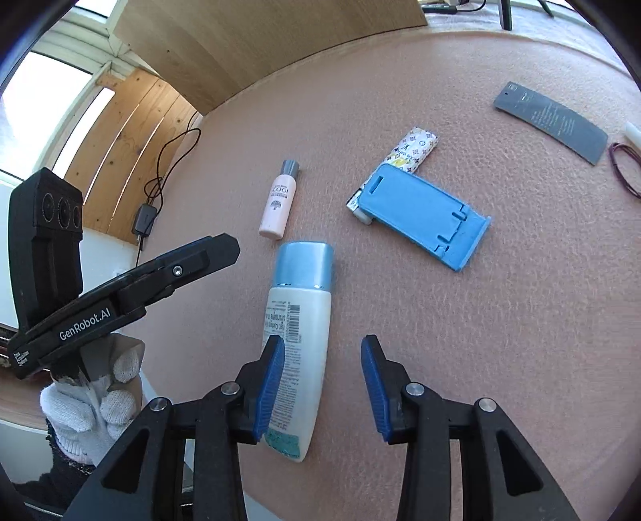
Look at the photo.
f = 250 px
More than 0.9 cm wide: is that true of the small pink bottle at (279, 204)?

Yes.

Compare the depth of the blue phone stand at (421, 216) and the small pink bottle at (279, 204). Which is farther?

The small pink bottle.

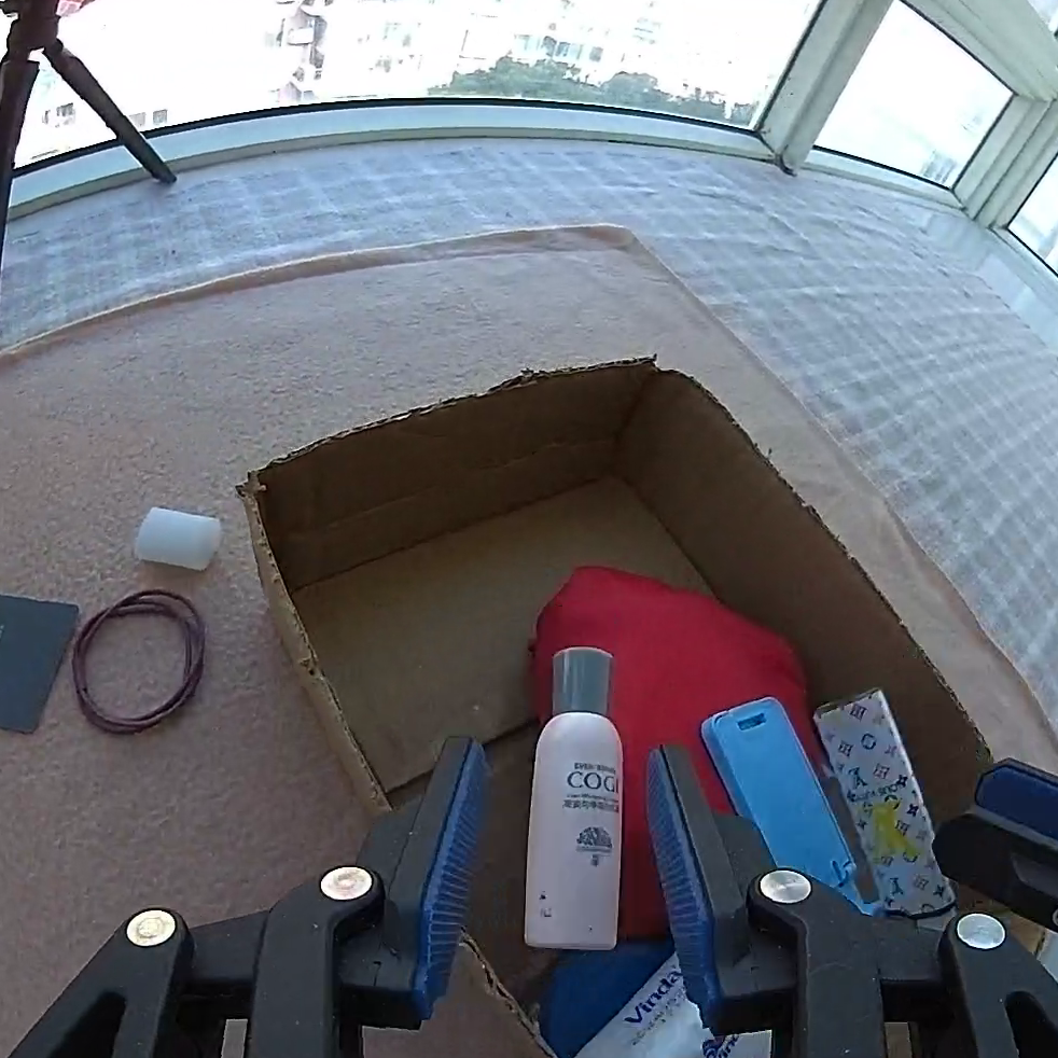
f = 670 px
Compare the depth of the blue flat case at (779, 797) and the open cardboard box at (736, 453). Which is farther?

The open cardboard box.

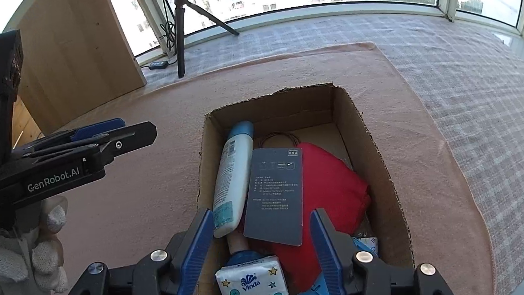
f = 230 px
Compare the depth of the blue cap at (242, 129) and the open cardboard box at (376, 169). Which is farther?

The blue cap.

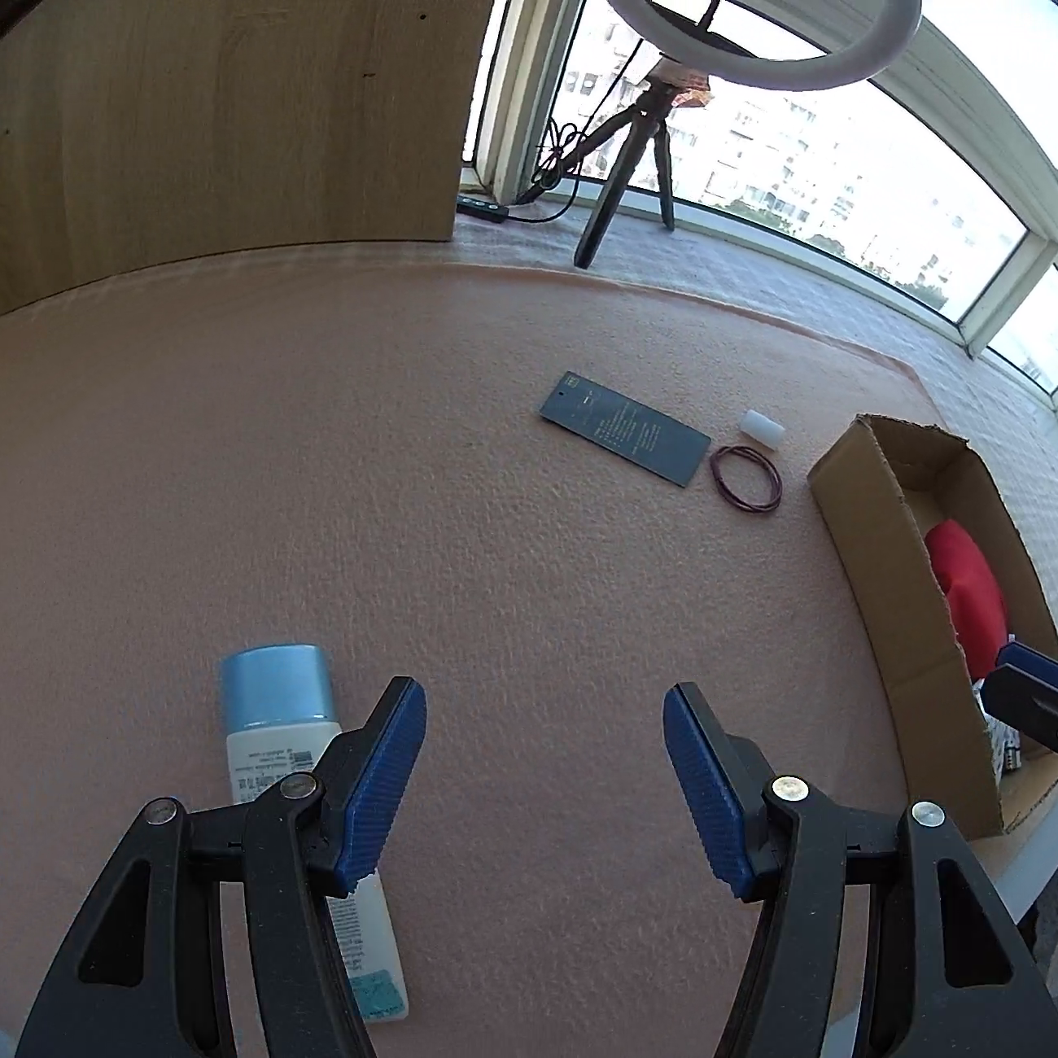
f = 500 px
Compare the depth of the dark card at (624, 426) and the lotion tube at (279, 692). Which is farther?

The dark card.

